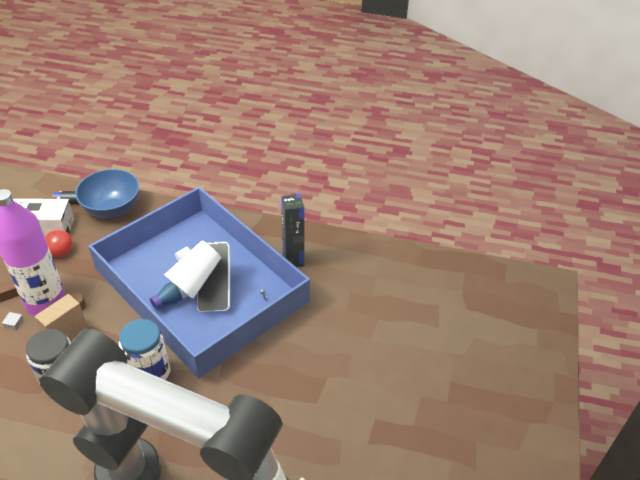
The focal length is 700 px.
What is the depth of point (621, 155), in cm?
330.1
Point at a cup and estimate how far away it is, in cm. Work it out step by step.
Location: (194, 269)
Edges: (179, 286), (211, 248)
Span in pixels = √((211 − 179)² + (286 − 248)²) = 50 px
Physical span ≈ 10.3 cm
Depth = focal length × physical span ÷ span in pixels = 700 × 10.3 ÷ 50 = 144.2 cm
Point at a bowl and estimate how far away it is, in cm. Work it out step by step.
Location: (108, 193)
Edges: (75, 194), (137, 194)
Span in pixels = 137 − 75 = 62 px
Physical span ≈ 14.6 cm
Depth = focal length × physical span ÷ span in pixels = 700 × 14.6 ÷ 62 = 164.8 cm
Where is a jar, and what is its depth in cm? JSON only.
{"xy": [145, 347], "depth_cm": 129.2}
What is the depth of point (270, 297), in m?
1.548
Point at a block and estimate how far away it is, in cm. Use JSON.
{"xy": [13, 321], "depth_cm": 147.2}
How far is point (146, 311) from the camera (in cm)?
144.8
